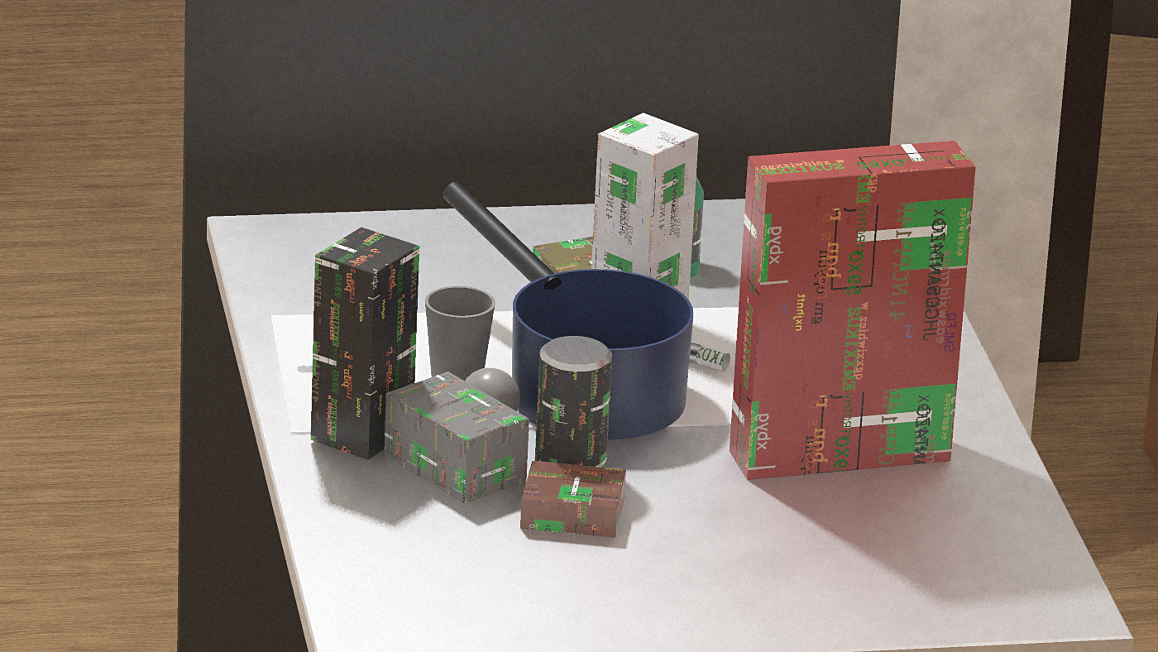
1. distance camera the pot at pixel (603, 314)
Roughly 16.9 feet from the viewpoint.
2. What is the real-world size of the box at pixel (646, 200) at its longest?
About 0.5 feet, I think.
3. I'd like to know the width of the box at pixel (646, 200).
Maybe 0.3 feet.
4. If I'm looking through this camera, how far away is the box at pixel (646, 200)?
16.9 feet or so.
